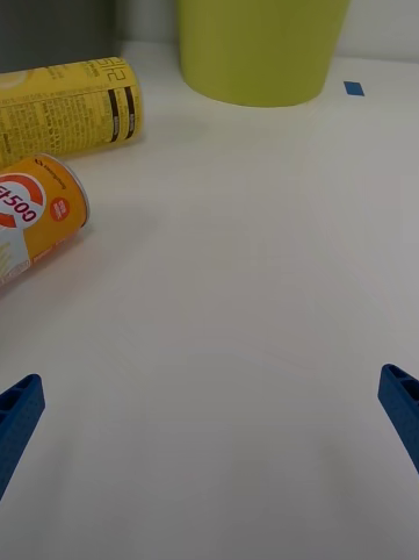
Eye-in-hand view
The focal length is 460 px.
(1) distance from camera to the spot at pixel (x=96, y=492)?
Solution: 0.19 metres.
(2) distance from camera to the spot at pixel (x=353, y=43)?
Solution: 0.55 metres.
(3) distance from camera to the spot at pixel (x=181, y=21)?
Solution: 0.43 metres.
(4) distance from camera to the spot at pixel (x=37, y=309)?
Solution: 0.25 metres.
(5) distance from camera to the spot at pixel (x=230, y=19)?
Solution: 0.38 metres.
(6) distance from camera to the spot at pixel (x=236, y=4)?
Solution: 0.37 metres.
